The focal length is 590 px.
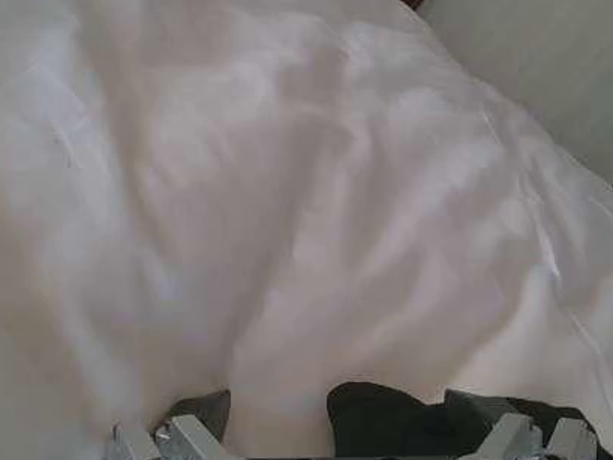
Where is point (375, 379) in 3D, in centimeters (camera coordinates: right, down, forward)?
(2.9, 6.3, 24.5)

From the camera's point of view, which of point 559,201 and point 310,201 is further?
point 559,201

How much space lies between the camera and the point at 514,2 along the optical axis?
300.5 centimetres

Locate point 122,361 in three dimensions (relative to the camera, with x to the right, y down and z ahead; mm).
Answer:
(-51, 37, 162)

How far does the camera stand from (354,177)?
0.363m

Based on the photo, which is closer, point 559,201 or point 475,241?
point 475,241

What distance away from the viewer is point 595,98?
3177 mm

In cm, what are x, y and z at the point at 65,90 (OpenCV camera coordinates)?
(-9.1, -5.3, 22.8)

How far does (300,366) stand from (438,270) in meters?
0.139

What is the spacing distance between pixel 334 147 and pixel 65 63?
17.8 centimetres

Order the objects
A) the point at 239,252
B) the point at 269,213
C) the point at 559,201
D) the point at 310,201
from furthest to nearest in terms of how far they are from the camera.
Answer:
the point at 559,201 > the point at 310,201 > the point at 269,213 > the point at 239,252

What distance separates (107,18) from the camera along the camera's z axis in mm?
305

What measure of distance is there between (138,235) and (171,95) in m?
0.116

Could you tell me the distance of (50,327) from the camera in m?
0.149

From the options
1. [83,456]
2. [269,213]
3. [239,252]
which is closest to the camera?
[83,456]

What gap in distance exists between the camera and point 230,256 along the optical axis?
22.6cm

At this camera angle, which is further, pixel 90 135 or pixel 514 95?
pixel 514 95

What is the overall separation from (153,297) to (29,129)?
7.0 cm

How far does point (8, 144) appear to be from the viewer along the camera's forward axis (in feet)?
0.602

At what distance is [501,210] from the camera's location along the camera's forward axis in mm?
504

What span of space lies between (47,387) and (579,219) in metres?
0.693

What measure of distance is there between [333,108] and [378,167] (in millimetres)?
65

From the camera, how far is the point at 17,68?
0.218 meters
